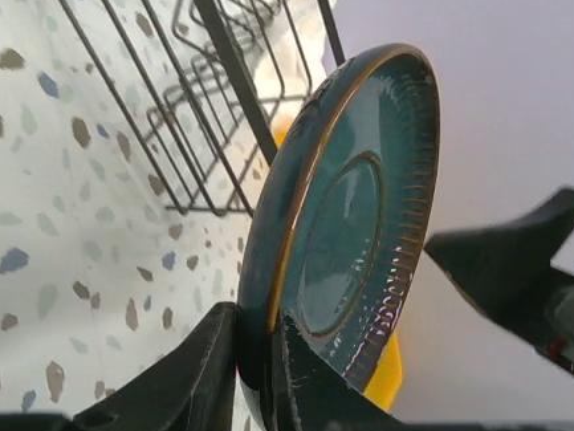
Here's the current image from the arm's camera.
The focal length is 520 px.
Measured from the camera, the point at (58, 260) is 11 inches away.
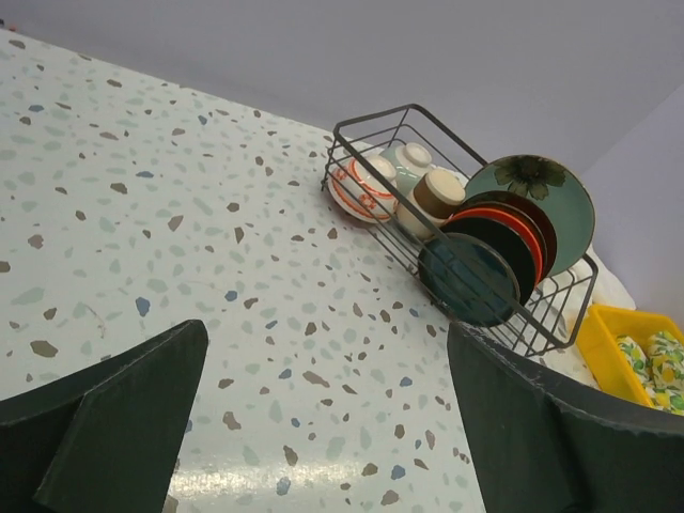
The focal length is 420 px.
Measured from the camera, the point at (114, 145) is 20 inches away.
